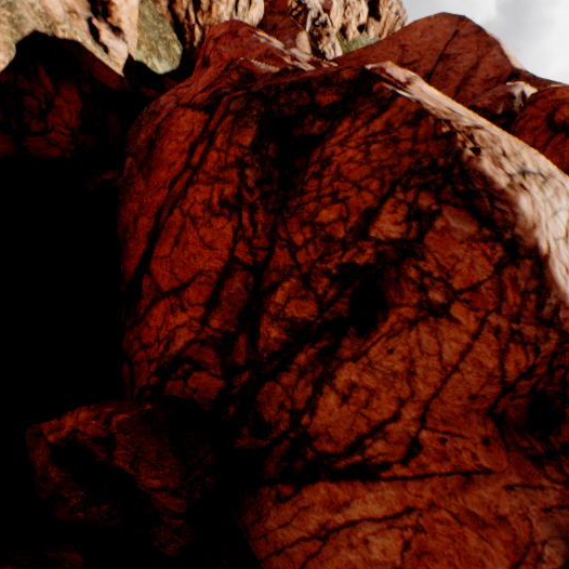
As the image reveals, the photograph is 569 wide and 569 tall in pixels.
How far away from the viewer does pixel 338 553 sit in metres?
9.44

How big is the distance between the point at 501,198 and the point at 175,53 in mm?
25774

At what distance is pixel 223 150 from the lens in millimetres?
9632

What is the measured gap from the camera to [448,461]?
349 inches

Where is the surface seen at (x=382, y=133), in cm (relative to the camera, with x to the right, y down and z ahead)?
(243, -378, 863)

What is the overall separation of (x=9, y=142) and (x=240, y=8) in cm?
2326

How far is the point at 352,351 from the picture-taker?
28.7 feet

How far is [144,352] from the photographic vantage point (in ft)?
34.5

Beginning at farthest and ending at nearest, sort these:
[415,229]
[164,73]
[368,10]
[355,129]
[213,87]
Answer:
1. [368,10]
2. [164,73]
3. [213,87]
4. [355,129]
5. [415,229]

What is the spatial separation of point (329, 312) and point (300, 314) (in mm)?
718

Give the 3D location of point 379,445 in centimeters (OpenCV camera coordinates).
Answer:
(242, 414, 917)

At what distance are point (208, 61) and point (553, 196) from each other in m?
13.7

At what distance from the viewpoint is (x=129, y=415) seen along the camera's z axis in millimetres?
8233

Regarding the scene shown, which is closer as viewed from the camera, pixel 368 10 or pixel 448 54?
pixel 448 54

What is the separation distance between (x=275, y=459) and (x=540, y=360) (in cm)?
733

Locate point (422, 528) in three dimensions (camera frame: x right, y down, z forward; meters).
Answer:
(3.36, 5.97, 8.81)

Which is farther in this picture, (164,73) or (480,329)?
(164,73)

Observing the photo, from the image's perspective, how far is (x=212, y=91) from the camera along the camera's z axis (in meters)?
11.5

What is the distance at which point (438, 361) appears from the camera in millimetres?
8322

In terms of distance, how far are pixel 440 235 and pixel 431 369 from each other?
3169 mm

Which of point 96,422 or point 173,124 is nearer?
point 96,422

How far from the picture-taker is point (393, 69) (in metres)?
10.6

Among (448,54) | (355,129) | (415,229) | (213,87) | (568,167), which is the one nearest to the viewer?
(415,229)
